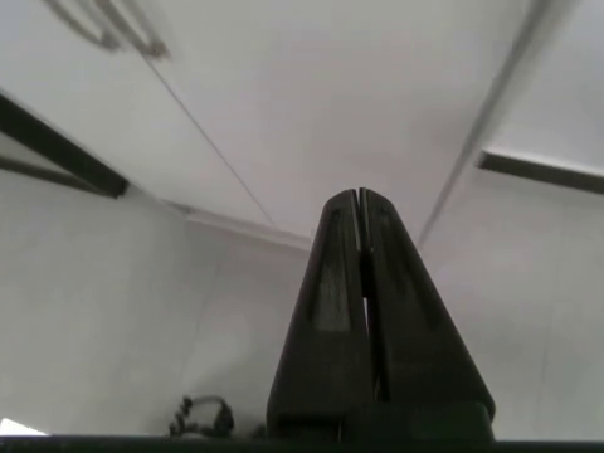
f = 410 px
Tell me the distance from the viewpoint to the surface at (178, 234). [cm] 110.3 cm.
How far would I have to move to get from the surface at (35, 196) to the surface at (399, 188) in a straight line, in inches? 43.2 in or so.
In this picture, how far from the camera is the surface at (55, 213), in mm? The surface at (55, 213) sits about 1174 mm away.
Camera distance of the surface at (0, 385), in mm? Depth: 1089 mm.
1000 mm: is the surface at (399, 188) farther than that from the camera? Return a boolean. False
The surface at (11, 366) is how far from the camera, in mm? The surface at (11, 366) sits about 1096 mm away.
